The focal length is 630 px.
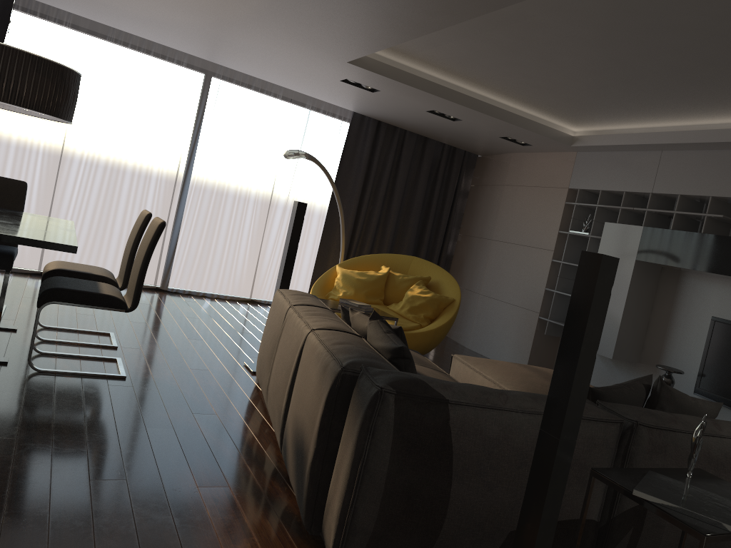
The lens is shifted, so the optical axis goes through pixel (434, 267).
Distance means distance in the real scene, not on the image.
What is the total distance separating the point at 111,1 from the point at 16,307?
8.25 ft

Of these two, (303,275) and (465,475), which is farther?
(303,275)

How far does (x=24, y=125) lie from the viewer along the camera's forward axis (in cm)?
601

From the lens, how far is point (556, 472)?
1.92 meters

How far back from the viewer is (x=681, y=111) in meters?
5.14

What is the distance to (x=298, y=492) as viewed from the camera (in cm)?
250

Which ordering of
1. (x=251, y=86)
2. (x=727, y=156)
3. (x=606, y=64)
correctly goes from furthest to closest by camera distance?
(x=251, y=86) → (x=727, y=156) → (x=606, y=64)

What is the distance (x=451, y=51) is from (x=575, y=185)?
2.42m

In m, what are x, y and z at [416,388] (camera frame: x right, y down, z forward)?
(-0.06, 0.42, 2.18)

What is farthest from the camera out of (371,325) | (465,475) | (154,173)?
(154,173)

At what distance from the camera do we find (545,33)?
4.10 m

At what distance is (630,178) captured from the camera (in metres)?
6.10

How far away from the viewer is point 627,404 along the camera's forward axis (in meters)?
2.68

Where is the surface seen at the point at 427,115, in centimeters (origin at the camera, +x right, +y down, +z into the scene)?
(-7, -162, 669)

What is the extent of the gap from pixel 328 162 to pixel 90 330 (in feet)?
12.8

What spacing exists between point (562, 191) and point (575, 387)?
5.21 metres

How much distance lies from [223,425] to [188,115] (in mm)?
4569

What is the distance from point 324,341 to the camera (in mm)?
2781

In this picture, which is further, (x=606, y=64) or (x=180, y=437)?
(x=606, y=64)

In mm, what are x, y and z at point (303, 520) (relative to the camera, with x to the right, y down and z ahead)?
(-504, 966, 2399)

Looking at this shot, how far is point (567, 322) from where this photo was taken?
197cm

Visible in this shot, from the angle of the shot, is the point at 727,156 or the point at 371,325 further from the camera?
the point at 727,156

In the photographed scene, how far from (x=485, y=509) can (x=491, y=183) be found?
6.28m
